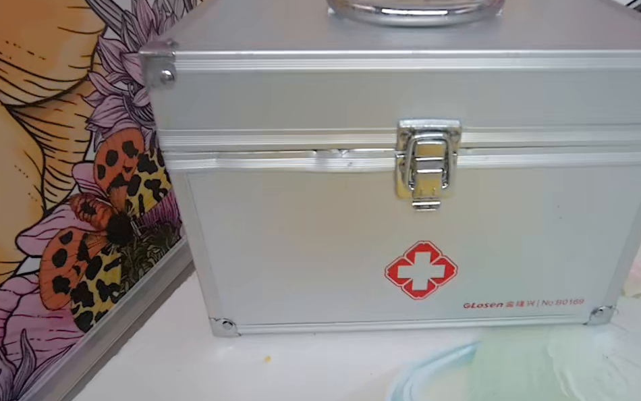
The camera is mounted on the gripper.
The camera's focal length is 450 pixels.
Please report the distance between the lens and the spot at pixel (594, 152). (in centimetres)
20.2 cm.
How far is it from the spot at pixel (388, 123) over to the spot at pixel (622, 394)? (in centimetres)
18.7 cm.
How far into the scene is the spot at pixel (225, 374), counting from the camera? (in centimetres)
26.1 cm.
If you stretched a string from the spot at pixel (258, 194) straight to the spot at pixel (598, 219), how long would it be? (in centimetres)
17.3 cm.
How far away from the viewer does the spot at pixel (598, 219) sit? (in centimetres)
21.9 cm.
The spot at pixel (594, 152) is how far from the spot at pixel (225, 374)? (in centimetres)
22.3 cm.
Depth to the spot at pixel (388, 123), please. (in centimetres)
20.1 cm.
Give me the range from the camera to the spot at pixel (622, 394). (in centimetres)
22.1 cm.
